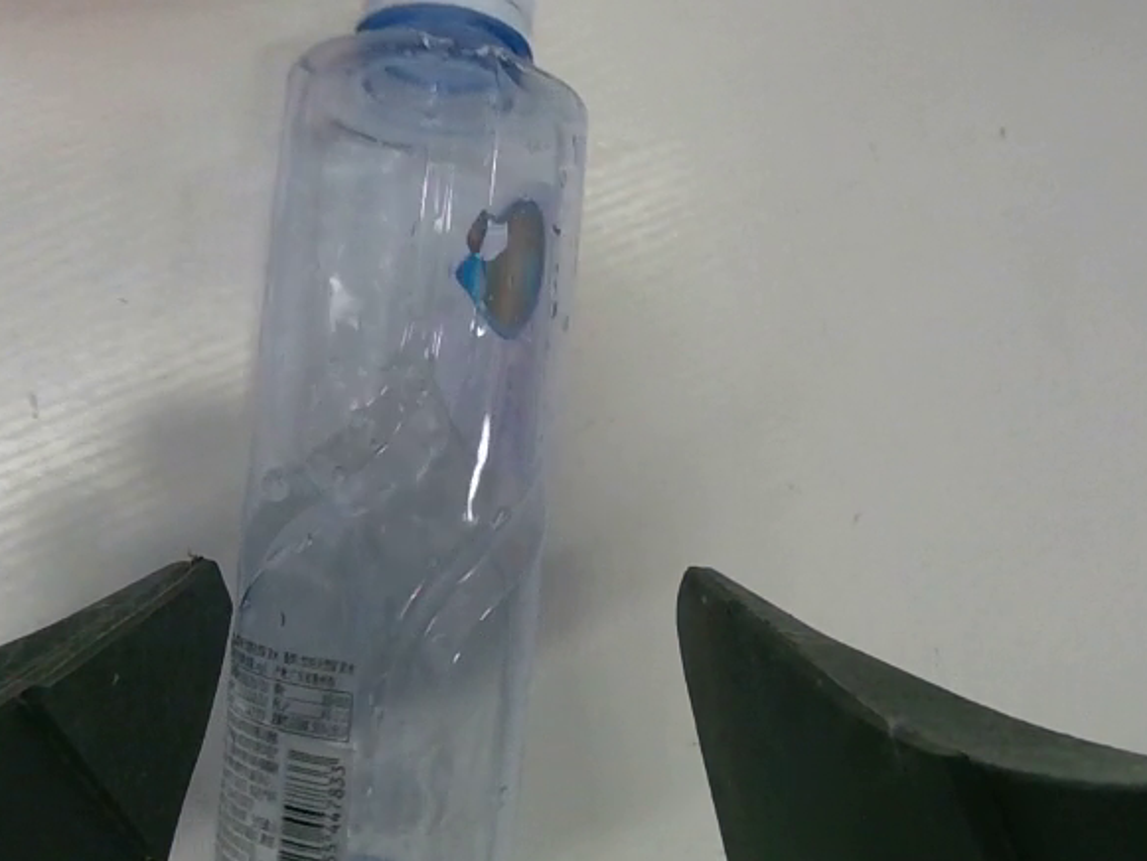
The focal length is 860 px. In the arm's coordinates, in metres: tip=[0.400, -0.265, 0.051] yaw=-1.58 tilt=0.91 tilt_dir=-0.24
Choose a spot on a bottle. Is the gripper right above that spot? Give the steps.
Bottle: at (425, 218)
Spot straight below the gripper: (441, 575)
Error right in the image ≈ -0.005 m
Error up in the image ≈ 0.062 m
Image right, in the arm's axes = (cos(yaw), sin(yaw)) = (cos(-1.58), sin(-1.58)) = (-0.009, -1.000)
Image up, in the arm's axes = (-sin(yaw), cos(yaw)) = (1.000, -0.009)
Move = error right · image right + error up · image up = -0.005 · (-0.009, -1.000) + 0.062 · (1.000, -0.009) = (0.062, 0.004) m
New position = tip + move = (0.400, -0.265) + (0.062, 0.004) = (0.462, -0.261) m
Distance to move = √(0.062² + 0.004²) = 0.062 m
Lined up (within 0.02 m)? 0.062 ≥ 0.02, so no
